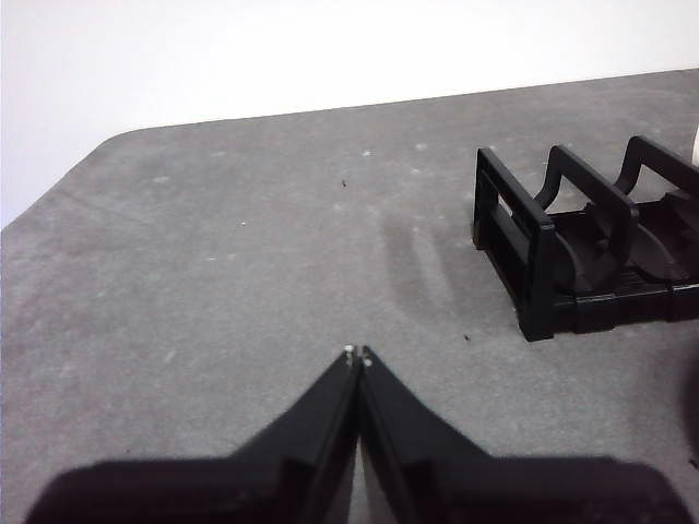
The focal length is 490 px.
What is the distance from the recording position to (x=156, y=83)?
0.714m

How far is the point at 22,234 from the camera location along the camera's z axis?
1.559ft

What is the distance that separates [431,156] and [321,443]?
500 millimetres

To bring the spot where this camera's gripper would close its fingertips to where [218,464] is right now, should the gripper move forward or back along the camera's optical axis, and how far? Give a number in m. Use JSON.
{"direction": "back", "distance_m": 0.076}

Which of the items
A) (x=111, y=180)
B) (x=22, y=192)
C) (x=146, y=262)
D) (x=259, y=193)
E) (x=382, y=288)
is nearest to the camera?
(x=382, y=288)

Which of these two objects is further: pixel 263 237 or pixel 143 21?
pixel 143 21

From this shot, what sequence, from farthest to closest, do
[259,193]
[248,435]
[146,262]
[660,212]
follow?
[259,193] → [146,262] → [660,212] → [248,435]

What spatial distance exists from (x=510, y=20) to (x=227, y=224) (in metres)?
0.516

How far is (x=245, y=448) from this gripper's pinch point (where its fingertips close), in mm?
53

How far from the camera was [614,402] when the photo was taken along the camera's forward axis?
0.839 ft

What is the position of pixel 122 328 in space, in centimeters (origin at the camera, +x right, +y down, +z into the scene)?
(-16.0, 4.5, 34.0)

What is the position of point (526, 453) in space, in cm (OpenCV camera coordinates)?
(8.0, 9.0, 23.5)

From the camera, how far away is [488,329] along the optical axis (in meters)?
0.310

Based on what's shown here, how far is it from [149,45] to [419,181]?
45.4 centimetres

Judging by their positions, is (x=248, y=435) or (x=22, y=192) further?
(x=22, y=192)

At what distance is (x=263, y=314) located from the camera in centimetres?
34.0

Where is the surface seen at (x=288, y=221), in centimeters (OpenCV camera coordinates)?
(-6.3, -3.8, 45.2)

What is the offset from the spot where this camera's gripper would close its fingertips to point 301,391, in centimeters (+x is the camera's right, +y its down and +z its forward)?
(-3.1, 4.6, 14.7)

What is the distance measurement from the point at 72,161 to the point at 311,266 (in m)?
0.570

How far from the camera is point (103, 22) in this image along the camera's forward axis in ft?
2.195

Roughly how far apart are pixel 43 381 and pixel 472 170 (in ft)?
1.342

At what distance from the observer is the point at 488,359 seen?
28.8cm

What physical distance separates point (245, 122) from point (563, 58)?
47.6 cm

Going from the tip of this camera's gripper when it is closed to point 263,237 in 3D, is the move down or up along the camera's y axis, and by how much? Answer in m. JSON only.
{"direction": "up", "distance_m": 0.049}

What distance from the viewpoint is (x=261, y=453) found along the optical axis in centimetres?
7.9

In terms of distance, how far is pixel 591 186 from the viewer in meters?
0.307

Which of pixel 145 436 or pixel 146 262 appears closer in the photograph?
pixel 145 436
